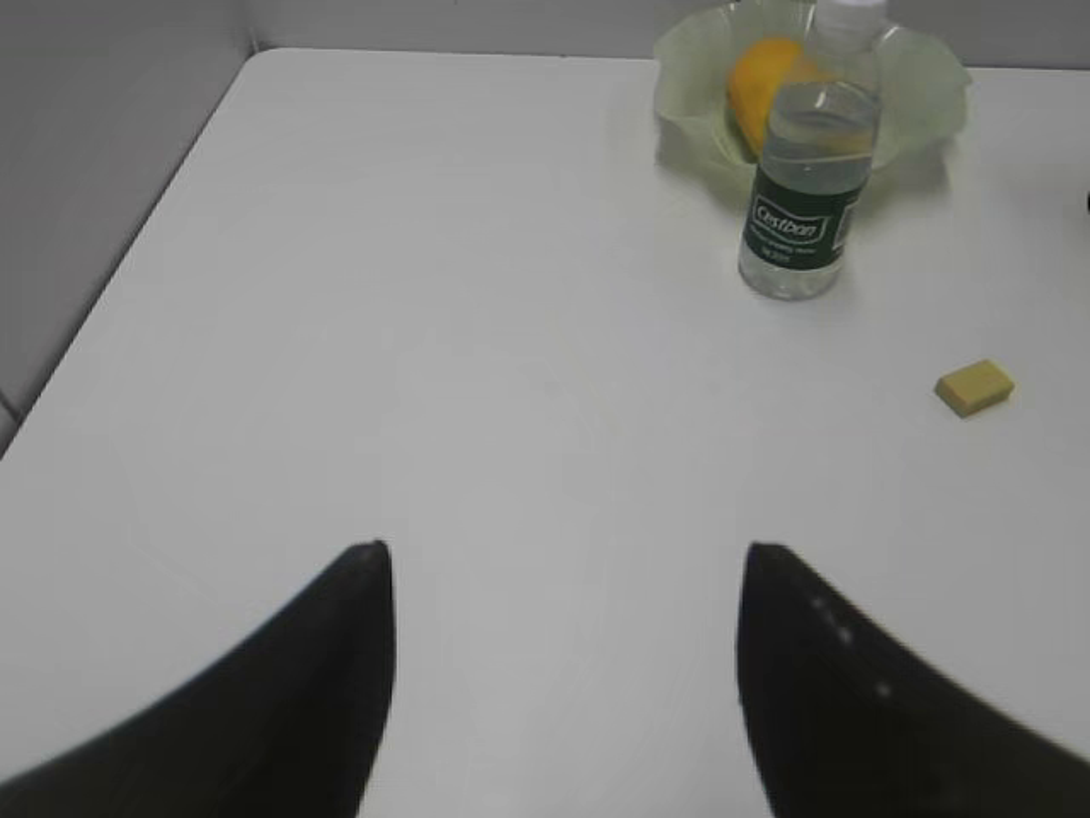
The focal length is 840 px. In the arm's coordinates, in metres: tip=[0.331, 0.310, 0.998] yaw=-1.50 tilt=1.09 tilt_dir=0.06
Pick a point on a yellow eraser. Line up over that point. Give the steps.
Yellow eraser: pixel (981, 384)
Spot straight below the gripper: below the image
Gap right in the image ~ 0.226 m
Gap up in the image ~ 0.231 m
Image right, in the arm's axes = (cos(yaw), sin(yaw)) = (cos(-1.50), sin(-1.50)) = (0.071, -0.997)
Image up, in the arm's axes = (-sin(yaw), cos(yaw)) = (0.997, 0.071)
Move = gap right * image right + gap up * image up = 0.226 * (0.071, -0.997) + 0.231 * (0.997, 0.071) = (0.246, -0.209) m
Target = tip + move = (0.331, 0.310) + (0.246, -0.209) = (0.577, 0.101) m
Distance to move = sqrt(0.246**2 + (-0.209)**2) = 0.323 m
Lined up already (within 0.02 m)? 0.323 >= 0.02, so no
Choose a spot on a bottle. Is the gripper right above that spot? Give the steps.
Bottle: pixel (826, 109)
Spot straight below the gripper: below the image
Gap right in the image ~ 0.136 m
Gap up in the image ~ 0.319 m
Image right, in the arm's axes = (cos(yaw), sin(yaw)) = (cos(-1.50), sin(-1.50)) = (0.071, -0.997)
Image up, in the arm's axes = (-sin(yaw), cos(yaw)) = (0.997, 0.071)
Move = gap right * image right + gap up * image up = 0.136 * (0.071, -0.997) + 0.319 * (0.997, 0.071) = (0.328, -0.113) m
Target = tip + move = (0.331, 0.310) + (0.328, -0.113) = (0.659, 0.197) m
Distance to move = sqrt(0.328**2 + (-0.113)**2) = 0.347 m
Lined up (within 0.02 m)? 0.347 >= 0.02, so no
